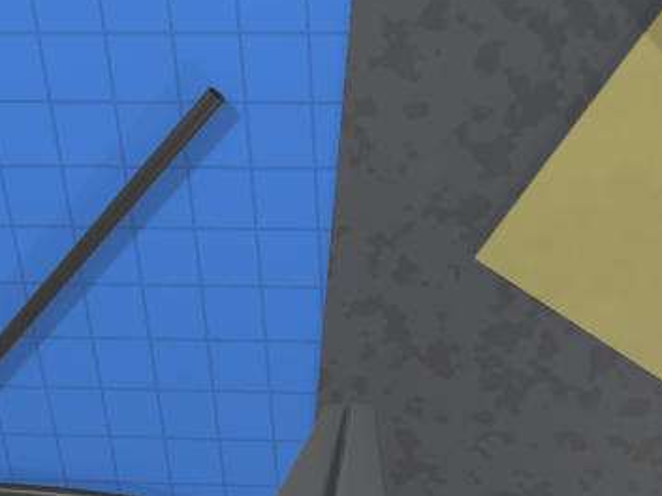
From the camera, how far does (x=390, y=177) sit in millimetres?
219

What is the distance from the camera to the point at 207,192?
0.234 metres

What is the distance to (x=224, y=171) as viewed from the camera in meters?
0.230

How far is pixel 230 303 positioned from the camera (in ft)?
0.813

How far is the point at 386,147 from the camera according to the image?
216mm

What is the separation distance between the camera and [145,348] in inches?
10.25

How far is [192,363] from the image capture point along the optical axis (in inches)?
10.21

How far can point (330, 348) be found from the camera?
246 mm

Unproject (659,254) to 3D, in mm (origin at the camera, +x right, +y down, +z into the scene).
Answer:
(113, 2, 210)

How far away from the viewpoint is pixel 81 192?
0.794ft
